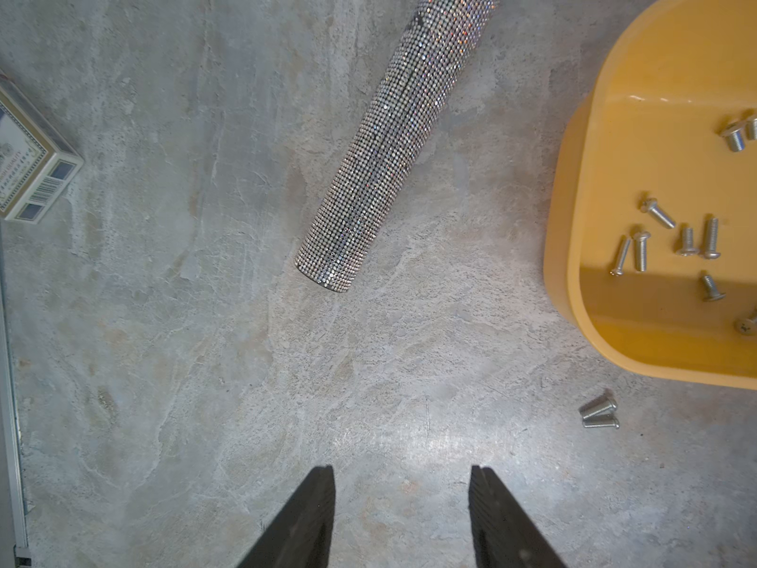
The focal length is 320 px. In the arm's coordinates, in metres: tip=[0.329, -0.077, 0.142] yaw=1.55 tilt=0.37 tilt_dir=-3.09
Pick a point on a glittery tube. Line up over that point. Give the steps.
Glittery tube: at (389, 147)
Going straight down, the gripper lands at: (411, 351)
Offset right in the picture ~ -0.011 m
Offset up in the picture ~ 0.119 m
Picture right, in the arm's axes = (cos(yaw), sin(yaw)) = (cos(1.55), sin(1.55)) = (0.021, 1.000)
Picture up, in the arm's axes = (-sin(yaw), cos(yaw)) = (-1.000, 0.021)
Move = offset right * picture right + offset up * picture up = -0.011 * (0.021, 1.000) + 0.119 * (-1.000, 0.021) = (-0.119, -0.009) m
Target = tip + move = (0.329, -0.077) + (-0.119, -0.009) = (0.210, -0.086) m
Length of the move = sqrt((-0.119)**2 + (-0.009)**2) = 0.119 m
Already lined up (within 0.02 m)? 0.119 >= 0.02, so no
